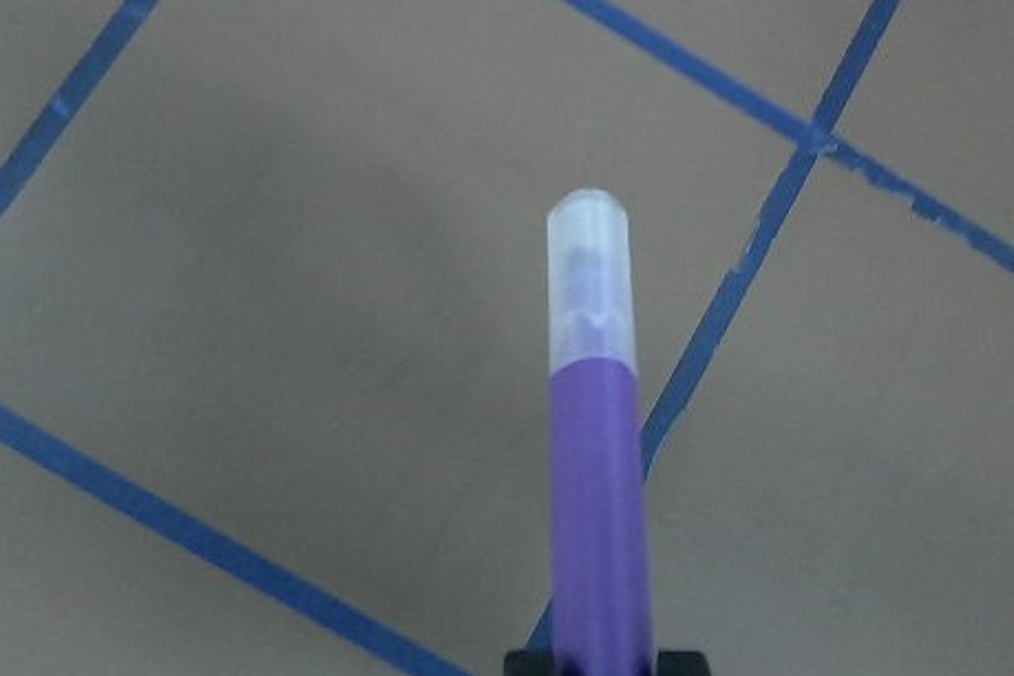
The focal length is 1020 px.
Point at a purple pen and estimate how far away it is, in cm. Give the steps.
Pixel: (599, 522)
Endpoints: (554, 535), (644, 531)
Size in pixels = √((644 − 554)² + (535 − 531)²) = 90 px
Physical size ≈ 1.5 cm
Depth = focal length × physical size ÷ size in pixels = 1020 × 1.5 ÷ 90 = 17.0 cm
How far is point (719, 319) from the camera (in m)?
0.384
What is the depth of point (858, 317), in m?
0.392
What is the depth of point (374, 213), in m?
0.371
